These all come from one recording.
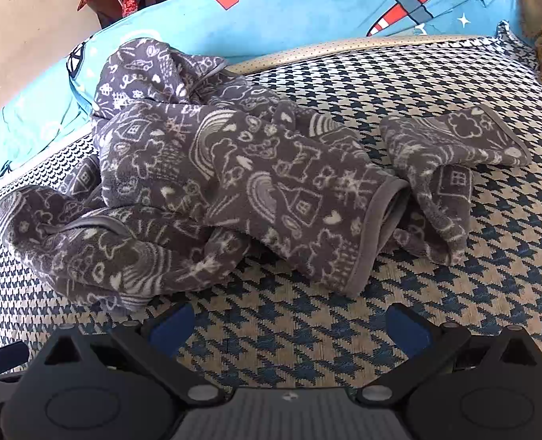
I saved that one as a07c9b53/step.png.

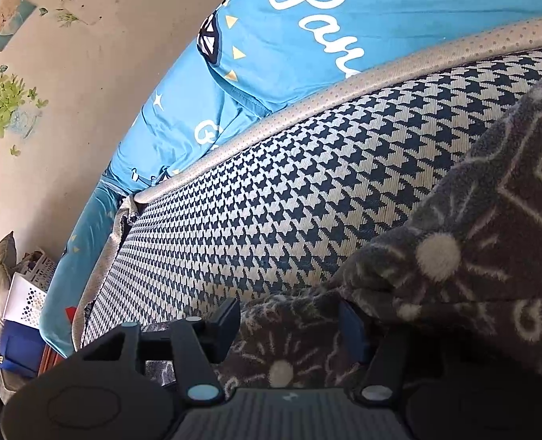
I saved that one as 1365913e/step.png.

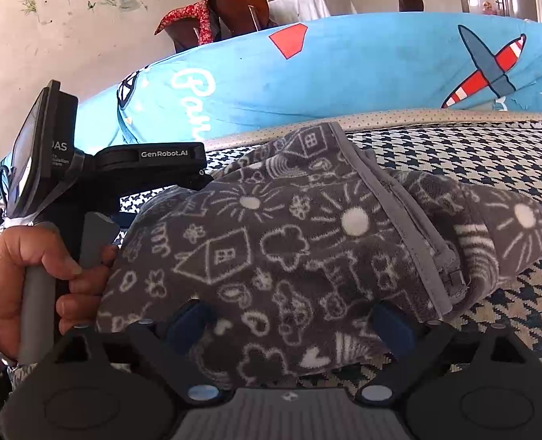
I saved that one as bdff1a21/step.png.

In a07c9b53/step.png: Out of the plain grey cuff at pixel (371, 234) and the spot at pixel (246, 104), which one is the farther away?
the spot at pixel (246, 104)

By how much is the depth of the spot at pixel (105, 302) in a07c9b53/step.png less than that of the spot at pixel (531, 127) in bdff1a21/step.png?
94 millimetres

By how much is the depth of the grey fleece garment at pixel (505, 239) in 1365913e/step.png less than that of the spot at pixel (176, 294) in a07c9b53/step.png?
162 millimetres

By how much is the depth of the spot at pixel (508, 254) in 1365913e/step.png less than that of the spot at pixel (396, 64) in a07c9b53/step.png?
295 millimetres

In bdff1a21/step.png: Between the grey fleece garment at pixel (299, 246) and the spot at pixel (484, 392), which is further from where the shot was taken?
the grey fleece garment at pixel (299, 246)

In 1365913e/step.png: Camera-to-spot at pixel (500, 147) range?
70 millimetres

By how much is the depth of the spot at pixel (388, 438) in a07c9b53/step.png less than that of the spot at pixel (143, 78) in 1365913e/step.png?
1246 millimetres

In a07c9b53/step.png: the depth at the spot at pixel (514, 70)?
300 millimetres

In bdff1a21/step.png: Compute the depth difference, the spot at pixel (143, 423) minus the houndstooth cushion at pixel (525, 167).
-184 millimetres

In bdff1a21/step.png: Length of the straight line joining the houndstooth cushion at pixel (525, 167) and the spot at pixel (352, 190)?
231 millimetres

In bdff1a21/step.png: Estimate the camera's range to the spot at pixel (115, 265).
190 millimetres

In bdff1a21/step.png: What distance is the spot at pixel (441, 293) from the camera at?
122 millimetres

